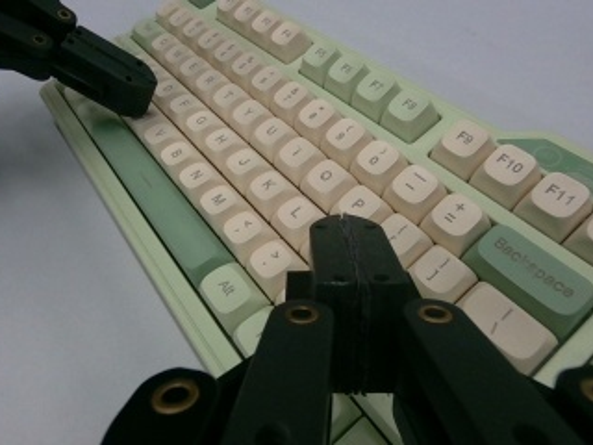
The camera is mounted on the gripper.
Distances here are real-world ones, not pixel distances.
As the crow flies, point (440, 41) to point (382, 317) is 23 cm.
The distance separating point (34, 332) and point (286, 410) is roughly 17 cm.
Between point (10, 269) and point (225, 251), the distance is 12 cm.
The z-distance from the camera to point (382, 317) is 7 cm.
